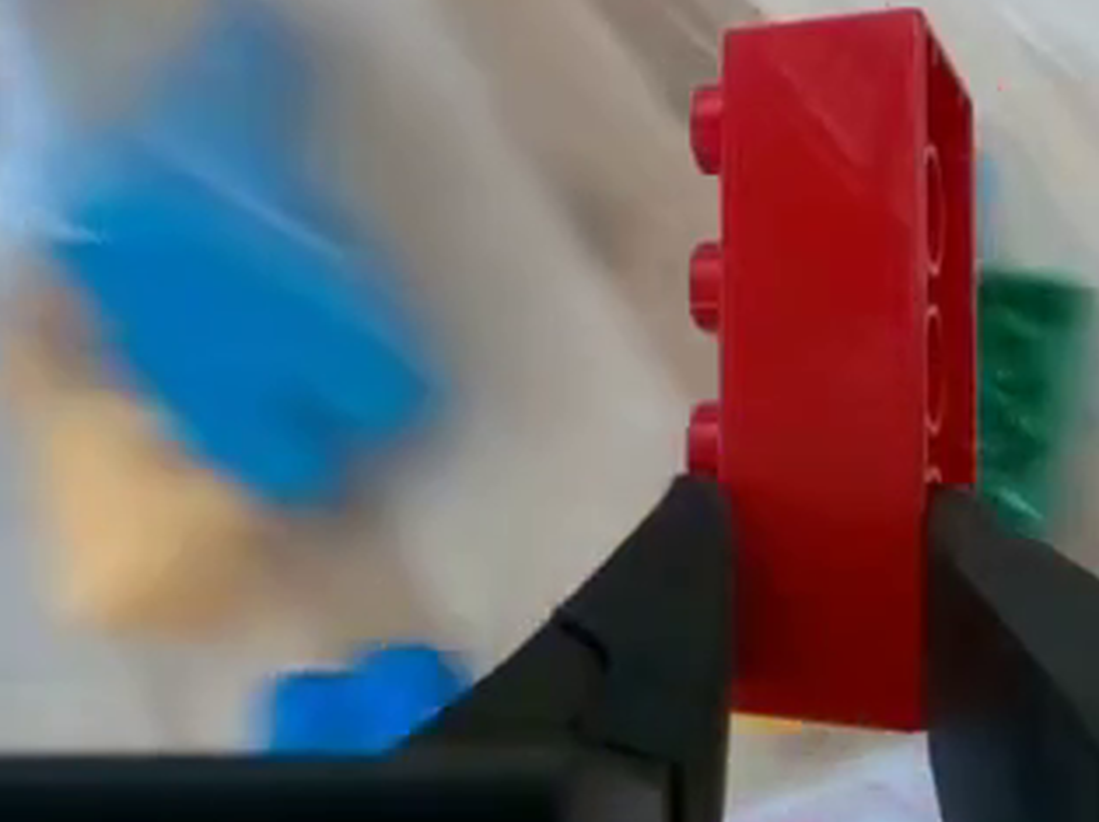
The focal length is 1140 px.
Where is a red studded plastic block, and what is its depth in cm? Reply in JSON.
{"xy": [831, 288], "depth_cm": 10.6}
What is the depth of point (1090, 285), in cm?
25.3
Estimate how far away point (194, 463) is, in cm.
32.1
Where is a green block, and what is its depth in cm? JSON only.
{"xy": [1034, 309], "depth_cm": 23.7}
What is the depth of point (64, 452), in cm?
34.3
